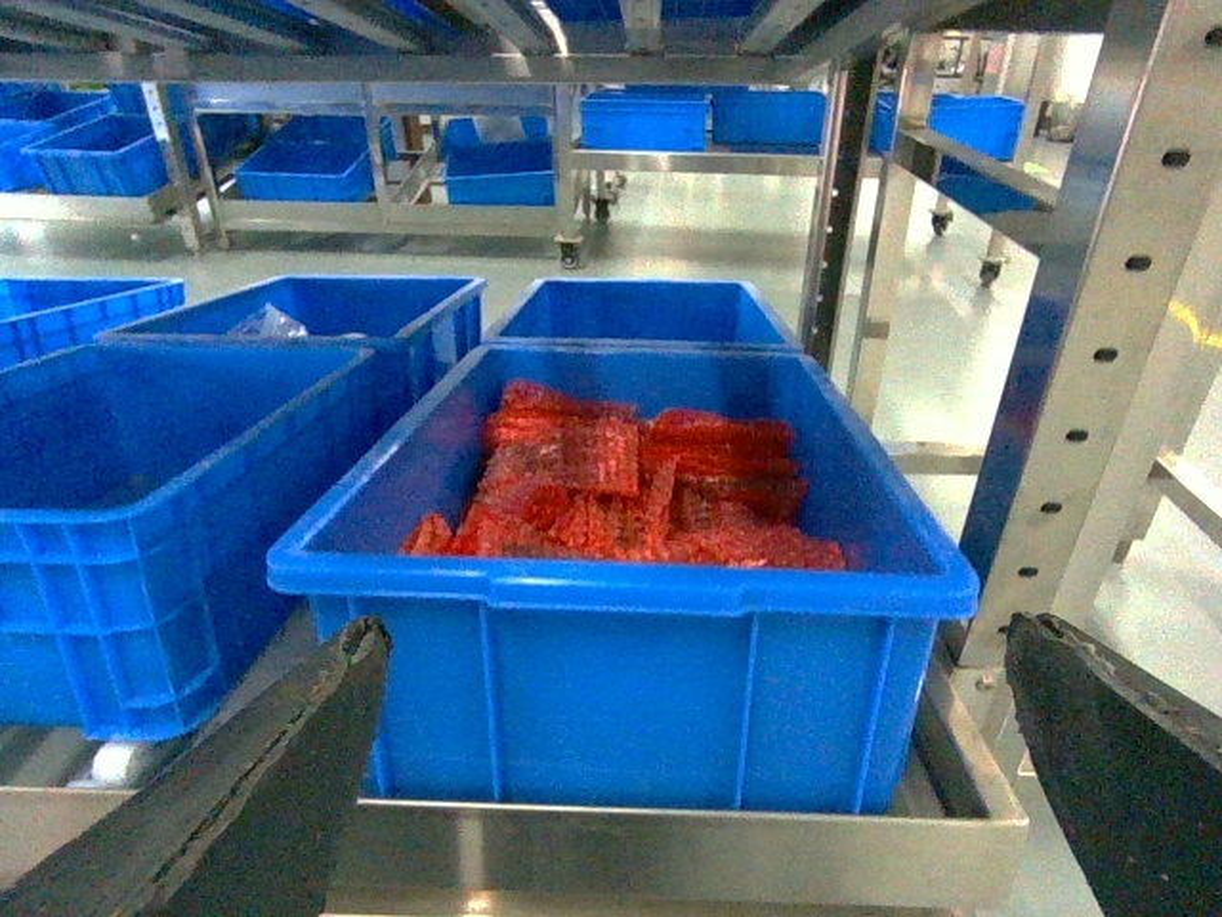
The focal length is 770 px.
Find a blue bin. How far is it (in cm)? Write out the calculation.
Pixel: (569, 682)
Endpoints: (269, 566), (975, 587)
Size in pixels = sqrt((975 - 269)**2 + (587 - 566)**2) = 706 px
Real size ~ 33.4 cm
Distance from the camera = focal length * real size / size in pixels = 770 * 33.4 / 706 = 36.4 cm
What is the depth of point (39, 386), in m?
0.74
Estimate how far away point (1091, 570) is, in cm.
50.9
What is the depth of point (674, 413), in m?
0.72
